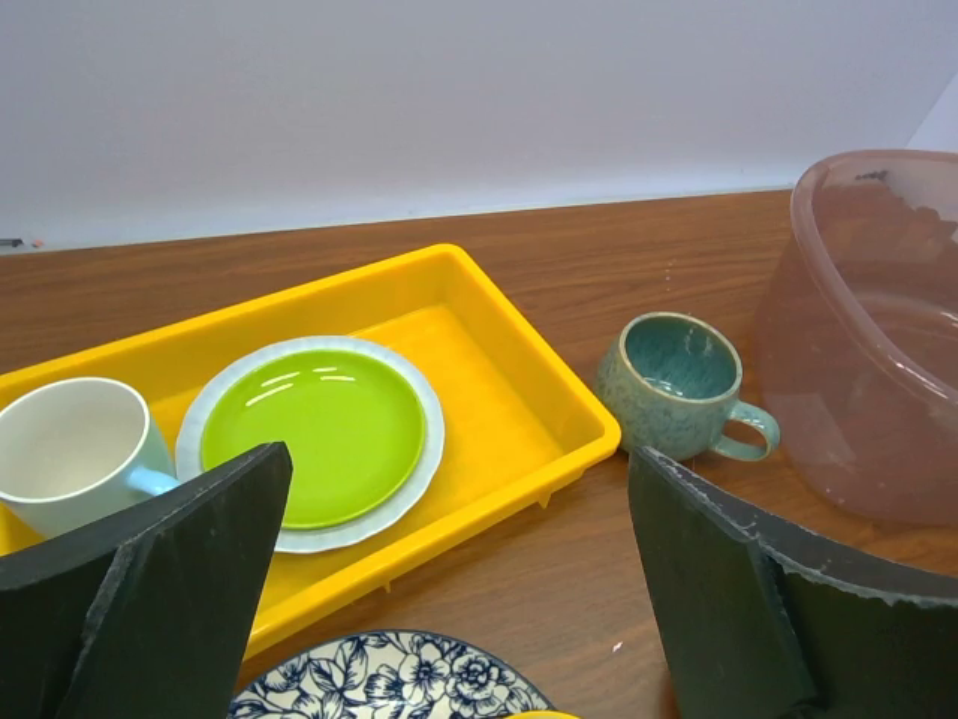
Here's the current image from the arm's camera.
the depth move for the green plate at [348, 418] to reach the blue-patterned plate at [374, 674], relative to the camera, is closer
direction to move the grey-green mug at [669, 373] to reach the green plate at [348, 418], left or right: left
Left/right direction to push the green plate at [348, 418] to the yellow tray at [527, 426]: right.
direction to move the white cup at [84, 453] to reach the green plate at [348, 418], left or right: right
In image terms, to be aligned with the gripper, the blue-patterned plate at [374, 674] must travel to the right.
The vertical direction in the picture that takes the yellow tray at [527, 426] to the blue-patterned plate at [374, 674] is down.
